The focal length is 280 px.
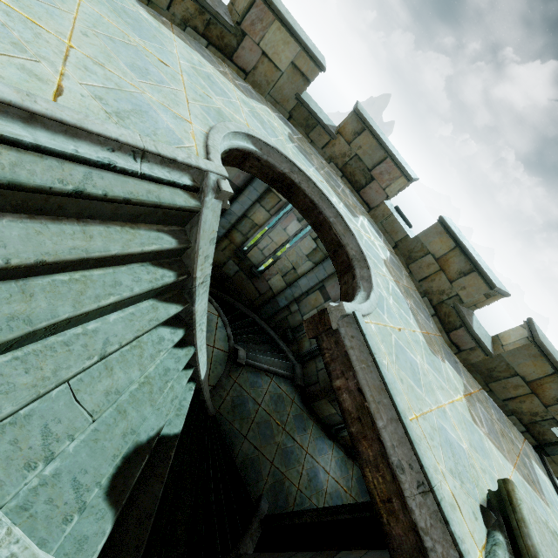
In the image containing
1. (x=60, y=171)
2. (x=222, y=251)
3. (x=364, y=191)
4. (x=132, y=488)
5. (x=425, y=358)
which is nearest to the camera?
(x=60, y=171)

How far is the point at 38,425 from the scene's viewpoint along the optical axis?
2012 mm

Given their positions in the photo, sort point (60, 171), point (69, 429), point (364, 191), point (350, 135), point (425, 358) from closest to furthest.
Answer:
1. point (60, 171)
2. point (69, 429)
3. point (425, 358)
4. point (350, 135)
5. point (364, 191)

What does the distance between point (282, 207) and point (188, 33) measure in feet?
15.6

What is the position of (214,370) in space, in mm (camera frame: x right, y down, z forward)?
(-1630, 2308, 7000)

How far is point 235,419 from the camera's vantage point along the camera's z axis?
6.69 meters

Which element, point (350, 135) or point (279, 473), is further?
point (350, 135)

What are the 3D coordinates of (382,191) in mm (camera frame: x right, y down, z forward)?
(2897, -2457, 7824)

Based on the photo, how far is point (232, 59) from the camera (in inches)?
240

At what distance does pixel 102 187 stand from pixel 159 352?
1.70m

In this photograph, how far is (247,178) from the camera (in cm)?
856

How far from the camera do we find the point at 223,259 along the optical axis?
10.7 m

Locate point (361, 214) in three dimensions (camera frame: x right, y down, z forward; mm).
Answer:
(2187, -1701, 7406)

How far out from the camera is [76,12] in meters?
2.95

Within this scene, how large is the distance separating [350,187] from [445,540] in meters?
7.58

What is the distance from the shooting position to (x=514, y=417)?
6359 millimetres

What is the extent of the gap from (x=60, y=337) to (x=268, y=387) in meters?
6.51

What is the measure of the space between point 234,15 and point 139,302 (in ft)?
20.4

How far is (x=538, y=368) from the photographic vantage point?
225 inches

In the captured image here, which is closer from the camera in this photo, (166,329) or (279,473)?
(166,329)

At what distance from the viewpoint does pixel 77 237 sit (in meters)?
2.11

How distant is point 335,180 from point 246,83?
313 cm

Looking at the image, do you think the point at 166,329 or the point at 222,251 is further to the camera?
the point at 222,251
